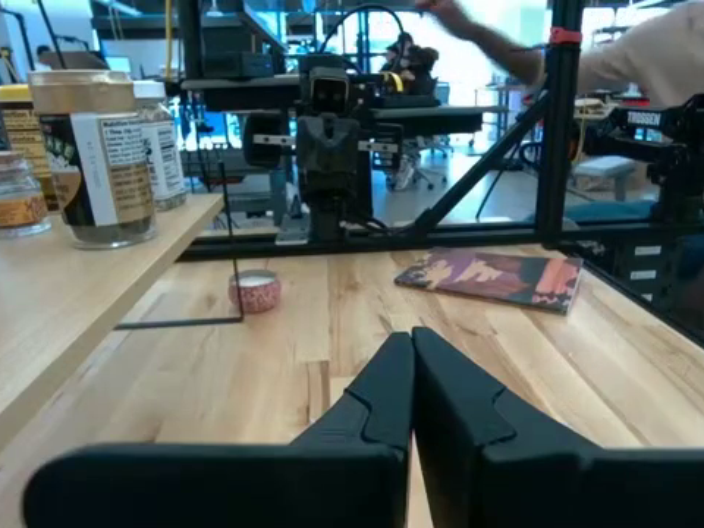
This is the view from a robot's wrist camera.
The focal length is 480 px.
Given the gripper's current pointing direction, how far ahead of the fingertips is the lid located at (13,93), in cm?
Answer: 31.5 cm
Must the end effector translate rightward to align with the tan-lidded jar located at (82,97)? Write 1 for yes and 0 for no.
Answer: 0
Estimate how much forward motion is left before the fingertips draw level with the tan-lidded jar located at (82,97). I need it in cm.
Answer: 23.3 cm
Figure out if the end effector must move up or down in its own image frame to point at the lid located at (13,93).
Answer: up
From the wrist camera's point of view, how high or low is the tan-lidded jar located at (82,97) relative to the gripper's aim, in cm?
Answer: up 5.6 cm
